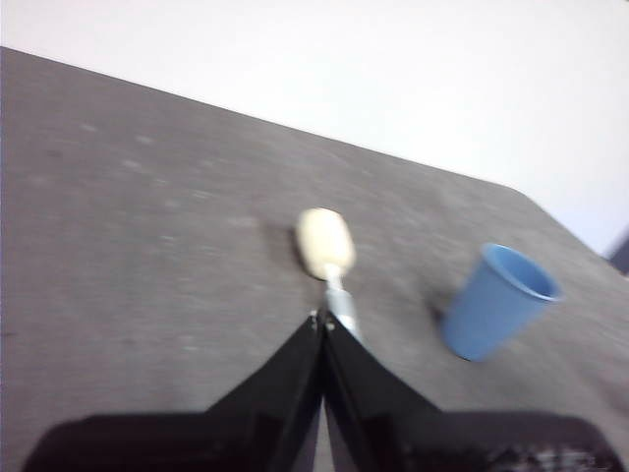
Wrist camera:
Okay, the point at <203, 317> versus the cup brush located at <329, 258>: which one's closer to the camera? The point at <203, 317> is nearer.
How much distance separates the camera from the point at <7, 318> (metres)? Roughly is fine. It's about 0.30 metres away.
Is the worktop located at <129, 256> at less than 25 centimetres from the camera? Nope
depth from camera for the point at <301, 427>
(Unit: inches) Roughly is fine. It's about 4 inches away.
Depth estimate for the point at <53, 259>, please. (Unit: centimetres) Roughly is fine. Close to 35 centimetres.
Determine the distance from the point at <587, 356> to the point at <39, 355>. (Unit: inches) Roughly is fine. I get 24 inches.
